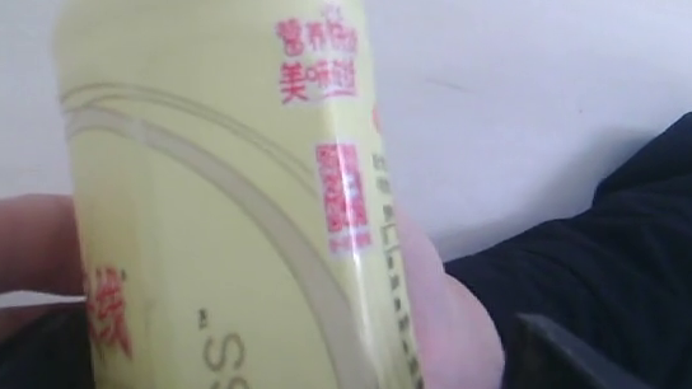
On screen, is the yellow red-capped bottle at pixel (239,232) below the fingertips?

no

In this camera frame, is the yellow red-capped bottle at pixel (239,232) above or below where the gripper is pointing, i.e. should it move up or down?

up

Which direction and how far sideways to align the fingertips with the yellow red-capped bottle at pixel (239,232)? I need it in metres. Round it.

left by 0.01

